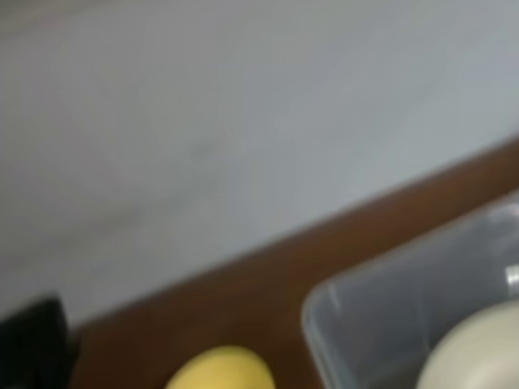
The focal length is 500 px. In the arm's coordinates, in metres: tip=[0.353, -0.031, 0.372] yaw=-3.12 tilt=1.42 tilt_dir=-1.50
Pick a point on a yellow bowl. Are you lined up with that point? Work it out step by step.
Yellow bowl: at (218, 385)
Where the gripper would land if lowered straight down: below the image
Gap right in the image ≈ -0.202 m
Gap up in the image ≈ 0.195 m
Image right, in the arm's axes = (cos(yaw), sin(yaw)) = (cos(-3.12), sin(-3.12)) = (-1.000, -0.022)
Image up, in the arm's axes = (-sin(yaw), cos(yaw)) = (0.022, -1.000)
Move = gap right * image right + gap up * image up = -0.202 * (-1.000, -0.022) + 0.195 * (0.022, -1.000) = (0.206, -0.191) m
Target = tip + move = (0.353, -0.031) + (0.206, -0.191) = (0.559, -0.222) m
Distance to move = sqrt(0.206^2 + (-0.191)^2) = 0.281 m
Lined up (within 0.02 m)? 0.281 >= 0.02, so no
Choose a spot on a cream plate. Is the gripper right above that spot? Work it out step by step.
Cream plate: at (489, 365)
Where the gripper would land if lowered straight down: below the image
Gap right in the image ≈ 0.051 m
Gap up in the image ≈ 0.171 m
Image right, in the arm's axes = (cos(yaw), sin(yaw)) = (cos(-3.12), sin(-3.12)) = (-1.000, -0.022)
Image up, in the arm's axes = (-sin(yaw), cos(yaw)) = (0.022, -1.000)
Move = gap right * image right + gap up * image up = 0.051 * (-1.000, -0.022) + 0.171 * (0.022, -1.000) = (-0.047, -0.172) m
Target = tip + move = (0.353, -0.031) + (-0.047, -0.172) = (0.306, -0.203) m
Distance to move = sqrt((-0.047)^2 + (-0.172)^2) = 0.178 m
Lined up (within 0.02 m)? 0.178 >= 0.02, so no
